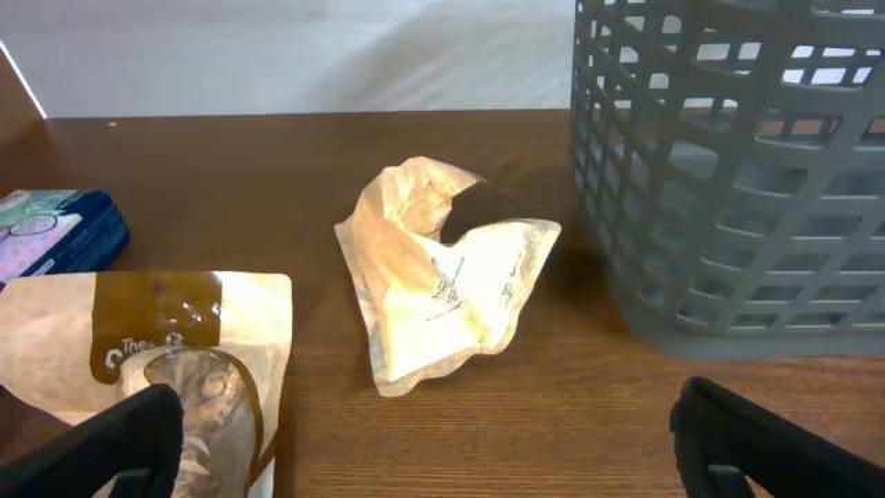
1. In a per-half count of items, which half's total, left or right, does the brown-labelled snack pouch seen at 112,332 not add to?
Right.
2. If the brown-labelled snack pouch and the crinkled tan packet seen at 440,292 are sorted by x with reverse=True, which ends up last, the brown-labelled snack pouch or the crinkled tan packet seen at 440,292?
The brown-labelled snack pouch.
